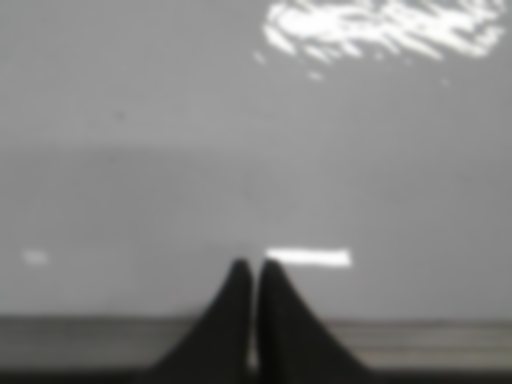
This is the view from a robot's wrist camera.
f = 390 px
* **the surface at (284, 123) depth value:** 169 mm.
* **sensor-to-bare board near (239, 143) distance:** 165 mm.
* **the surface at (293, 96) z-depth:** 172 mm.
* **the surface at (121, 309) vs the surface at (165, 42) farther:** The surface at (165, 42).
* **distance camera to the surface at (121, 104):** 165 mm.
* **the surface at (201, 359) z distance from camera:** 67 mm.
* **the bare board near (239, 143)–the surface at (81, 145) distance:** 64 mm.
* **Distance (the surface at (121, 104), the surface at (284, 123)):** 69 mm.
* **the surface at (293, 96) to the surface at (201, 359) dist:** 127 mm.
